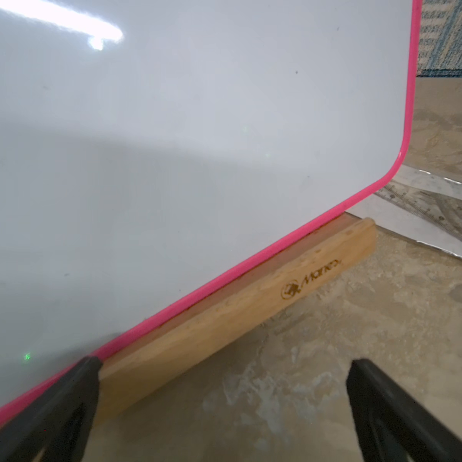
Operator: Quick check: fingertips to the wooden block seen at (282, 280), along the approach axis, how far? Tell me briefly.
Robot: Approximately 3.3 cm.
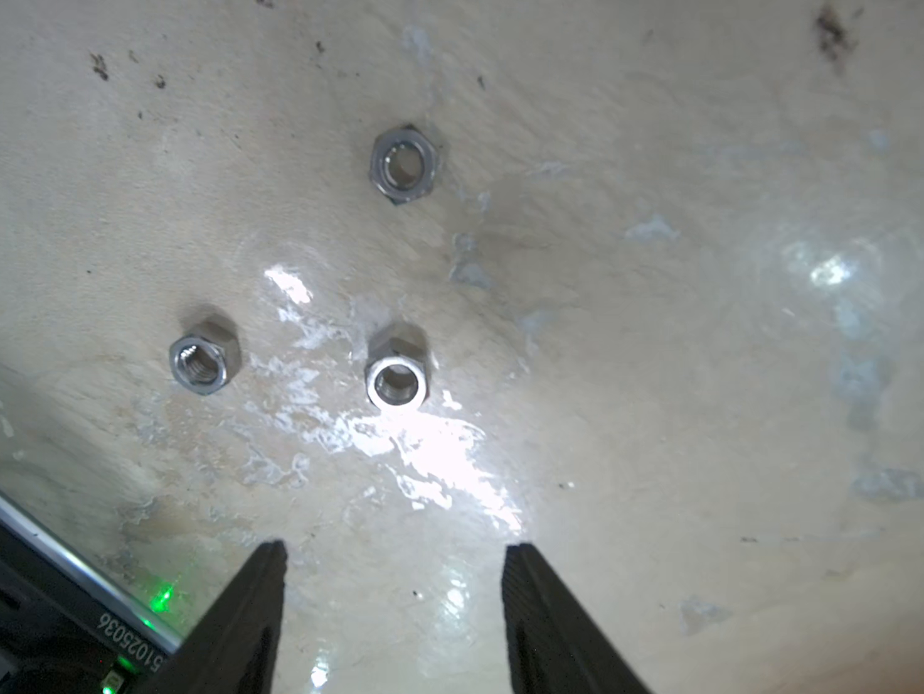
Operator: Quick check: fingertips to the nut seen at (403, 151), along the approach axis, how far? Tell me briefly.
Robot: Approximately 5.3 cm.
